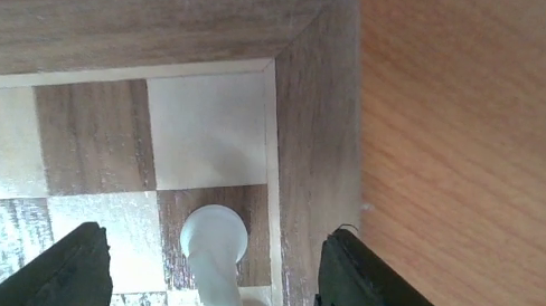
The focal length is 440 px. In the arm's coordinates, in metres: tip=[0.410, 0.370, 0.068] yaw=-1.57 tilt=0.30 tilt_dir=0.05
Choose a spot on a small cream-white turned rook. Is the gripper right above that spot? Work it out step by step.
Small cream-white turned rook: pixel (215, 237)
Where the gripper would land: (220, 218)
Offset right in the image: about -0.001 m
Offset up in the image: about -0.004 m
Image right, in the arm's axes = (cos(yaw), sin(yaw)) = (cos(-1.57), sin(-1.57)) = (0.001, -1.000)
Image up, in the arm's axes = (-sin(yaw), cos(yaw)) = (1.000, 0.001)
Move = offset right * image right + offset up * image up = -0.001 * (0.001, -1.000) + (-0.004) * (1.000, 0.001) = (-0.004, 0.001) m
New position = tip + move = (0.410, 0.370) + (-0.004, 0.001) = (0.406, 0.371) m
Distance to move = sqrt((-0.004)^2 + 0.001^2) = 0.004 m
Lined up (within 0.02 m)? 0.004 < 0.02, so yes
